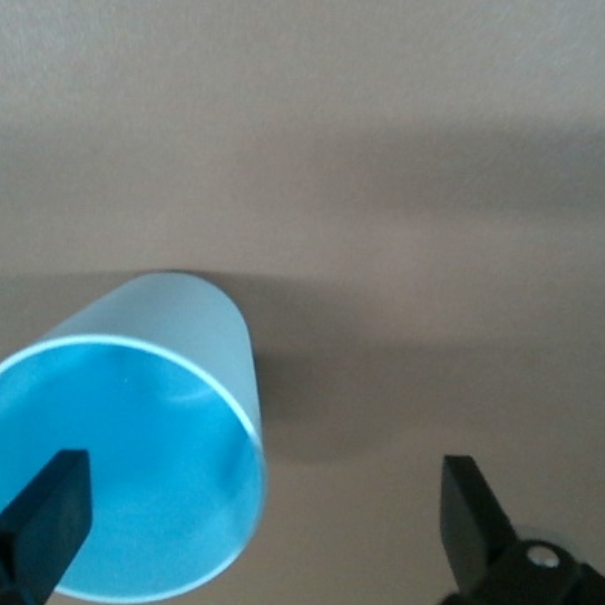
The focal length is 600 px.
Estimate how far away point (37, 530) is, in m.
0.123
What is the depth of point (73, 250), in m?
0.216
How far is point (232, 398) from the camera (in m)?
0.139
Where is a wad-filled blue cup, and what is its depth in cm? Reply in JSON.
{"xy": [142, 381], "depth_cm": 22.8}
